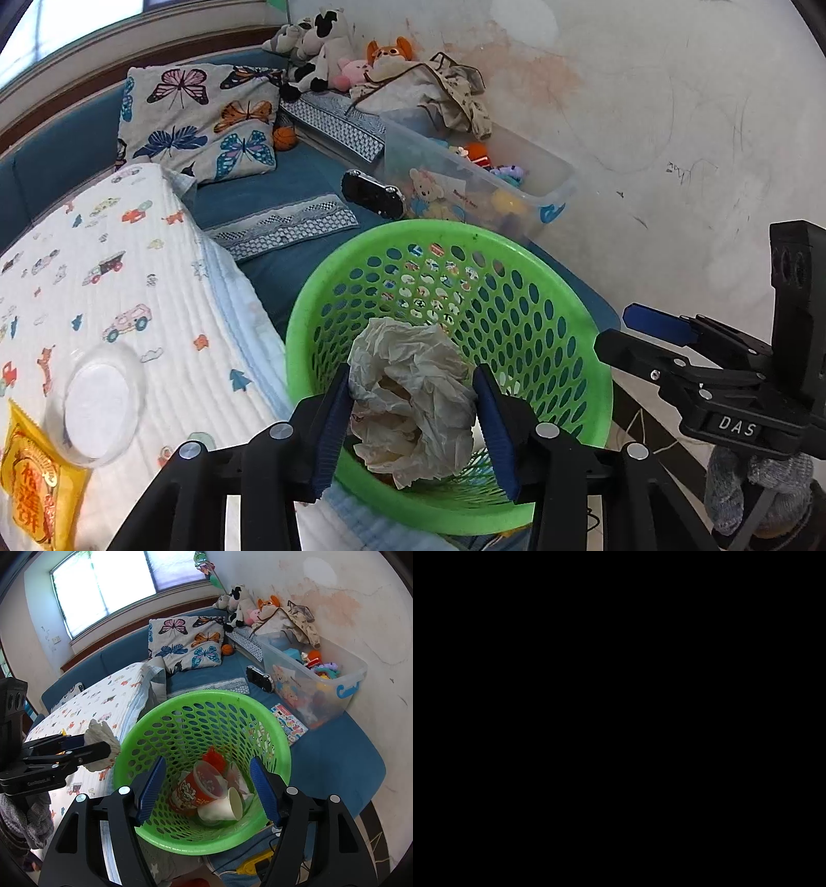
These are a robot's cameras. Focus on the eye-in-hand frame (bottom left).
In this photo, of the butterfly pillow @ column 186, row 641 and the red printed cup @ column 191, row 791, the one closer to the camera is the red printed cup.
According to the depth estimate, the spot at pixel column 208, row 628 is 105.0 centimetres from the camera.
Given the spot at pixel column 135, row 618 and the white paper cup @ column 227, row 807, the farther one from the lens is the spot at pixel column 135, row 618.
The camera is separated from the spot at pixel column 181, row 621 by 101.8 centimetres.
